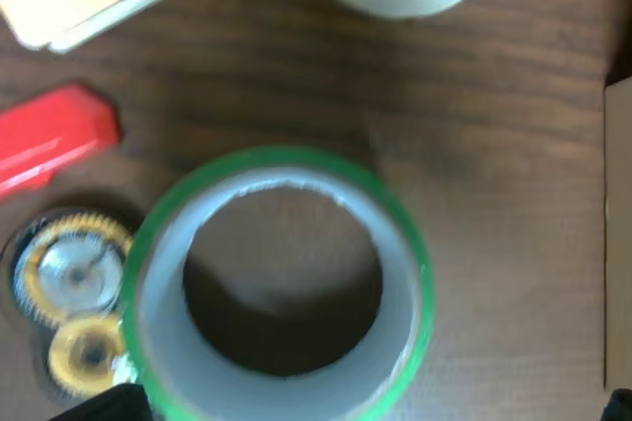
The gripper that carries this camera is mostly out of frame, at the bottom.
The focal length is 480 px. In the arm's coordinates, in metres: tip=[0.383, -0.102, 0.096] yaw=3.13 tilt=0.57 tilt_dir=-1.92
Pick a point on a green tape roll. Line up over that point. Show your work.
Green tape roll: pixel (259, 414)
Spot straight below the gripper: (321, 347)
Offset right in the picture ≈ -0.022 m
Offset up in the picture ≈ -0.010 m
Picture right, in the arm's axes = (cos(yaw), sin(yaw)) = (cos(3.13), sin(3.13)) = (-1.000, 0.012)
Picture up, in the arm's axes = (-sin(yaw), cos(yaw)) = (-0.012, -1.000)
Move = offset right * picture right + offset up * picture up = -0.022 * (-1.000, 0.012) + (-0.010) * (-0.012, -1.000) = (0.022, 0.010) m
Goal = tip + move = (0.383, -0.102) + (0.022, 0.010) = (0.405, -0.092) m
Length of the move = sqrt(0.022^2 + 0.010^2) = 0.024 m
Already lined up (within 0.02 m)? 0.024 >= 0.02, so no
